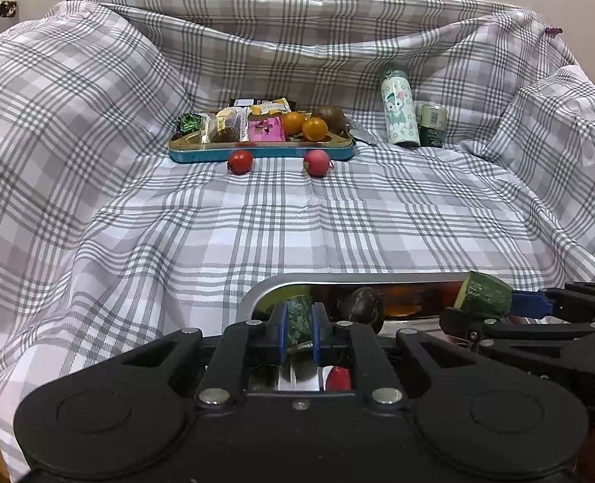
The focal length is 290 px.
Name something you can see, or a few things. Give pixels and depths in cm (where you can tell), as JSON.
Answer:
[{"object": "blue-rimmed snack tray", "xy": [260, 152], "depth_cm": 42.3}, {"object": "pink packet", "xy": [266, 129], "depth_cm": 43.8}, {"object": "grey-and-white plaid sheet", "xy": [338, 228], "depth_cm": 30.6}, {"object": "shiny metal tray", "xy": [260, 295], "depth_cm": 21.5}, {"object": "dark green cucumber chunk", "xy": [298, 324]}, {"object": "small red tomato", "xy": [240, 162], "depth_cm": 38.9}]

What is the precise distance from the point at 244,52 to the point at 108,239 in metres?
0.438

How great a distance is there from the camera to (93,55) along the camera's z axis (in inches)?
12.66

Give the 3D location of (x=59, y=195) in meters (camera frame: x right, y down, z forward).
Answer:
(-0.300, -0.058, 0.275)

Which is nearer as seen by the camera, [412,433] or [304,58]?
[412,433]

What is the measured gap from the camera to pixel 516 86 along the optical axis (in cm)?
46.4

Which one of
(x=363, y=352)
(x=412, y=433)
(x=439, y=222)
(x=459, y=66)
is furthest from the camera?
(x=459, y=66)

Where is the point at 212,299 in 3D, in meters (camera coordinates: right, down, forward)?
(-0.067, 0.046, 0.223)

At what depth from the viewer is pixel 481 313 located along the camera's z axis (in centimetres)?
15.6

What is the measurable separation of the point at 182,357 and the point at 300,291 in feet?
0.502

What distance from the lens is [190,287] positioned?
0.229 m

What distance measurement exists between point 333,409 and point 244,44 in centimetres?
58.7

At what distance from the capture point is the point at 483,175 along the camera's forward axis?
0.464m

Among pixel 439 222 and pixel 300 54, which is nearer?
pixel 439 222

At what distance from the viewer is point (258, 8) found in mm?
430

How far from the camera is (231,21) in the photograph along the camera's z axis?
0.462 m

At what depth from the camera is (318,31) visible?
19.46 inches

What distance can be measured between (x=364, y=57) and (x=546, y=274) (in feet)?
1.638
